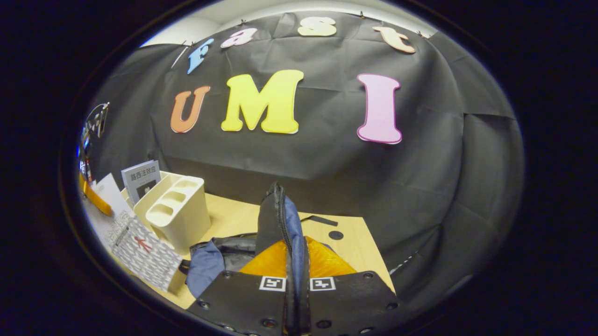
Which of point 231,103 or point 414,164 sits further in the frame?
point 231,103

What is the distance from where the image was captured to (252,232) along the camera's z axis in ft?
1.622

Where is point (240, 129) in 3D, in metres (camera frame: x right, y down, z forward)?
(-0.226, -0.244, 0.567)

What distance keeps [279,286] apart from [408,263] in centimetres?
88.9

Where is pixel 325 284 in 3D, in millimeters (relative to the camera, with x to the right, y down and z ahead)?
(15, 59, 61)

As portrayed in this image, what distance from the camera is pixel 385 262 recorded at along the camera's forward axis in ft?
1.966

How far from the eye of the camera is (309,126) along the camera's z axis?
0.502 m

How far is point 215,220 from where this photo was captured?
1.713 feet

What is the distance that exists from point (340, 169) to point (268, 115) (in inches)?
13.88

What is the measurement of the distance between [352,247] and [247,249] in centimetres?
34.0

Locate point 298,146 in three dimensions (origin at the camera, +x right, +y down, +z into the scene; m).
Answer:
(0.008, -0.146, 0.532)

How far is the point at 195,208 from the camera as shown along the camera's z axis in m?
0.375

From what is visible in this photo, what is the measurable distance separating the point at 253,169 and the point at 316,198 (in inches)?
11.13

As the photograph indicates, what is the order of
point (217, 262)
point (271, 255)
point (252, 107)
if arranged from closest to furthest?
point (271, 255) < point (217, 262) < point (252, 107)

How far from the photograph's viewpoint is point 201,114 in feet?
1.908

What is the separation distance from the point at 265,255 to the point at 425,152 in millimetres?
626

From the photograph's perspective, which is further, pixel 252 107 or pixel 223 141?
pixel 223 141

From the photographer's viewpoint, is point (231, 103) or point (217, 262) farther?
point (231, 103)

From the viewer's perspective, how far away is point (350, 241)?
48.5 centimetres

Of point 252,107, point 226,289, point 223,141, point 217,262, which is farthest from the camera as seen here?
point 223,141

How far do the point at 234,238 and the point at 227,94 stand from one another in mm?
663

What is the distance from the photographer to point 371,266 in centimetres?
36.3

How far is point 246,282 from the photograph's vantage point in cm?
6.1
